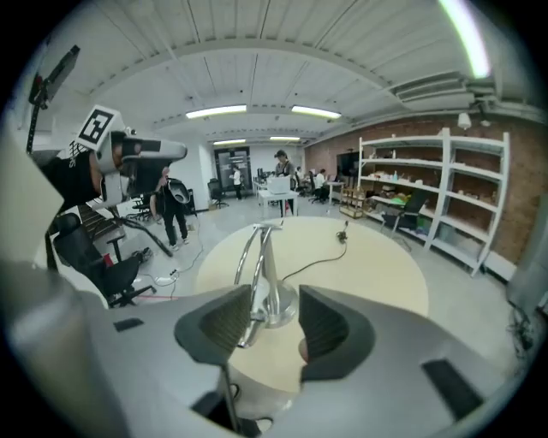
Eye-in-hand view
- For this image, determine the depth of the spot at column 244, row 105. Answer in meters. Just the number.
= 1.89
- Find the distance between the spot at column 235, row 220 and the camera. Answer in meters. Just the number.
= 3.28
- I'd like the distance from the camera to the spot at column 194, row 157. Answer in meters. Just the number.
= 3.61
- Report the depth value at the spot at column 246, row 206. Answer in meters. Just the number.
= 4.52
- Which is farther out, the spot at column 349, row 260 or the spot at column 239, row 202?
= spot at column 239, row 202
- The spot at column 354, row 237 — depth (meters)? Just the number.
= 0.65
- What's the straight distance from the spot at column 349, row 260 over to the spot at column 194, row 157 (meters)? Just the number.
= 4.84
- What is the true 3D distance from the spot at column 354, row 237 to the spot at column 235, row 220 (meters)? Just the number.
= 3.01
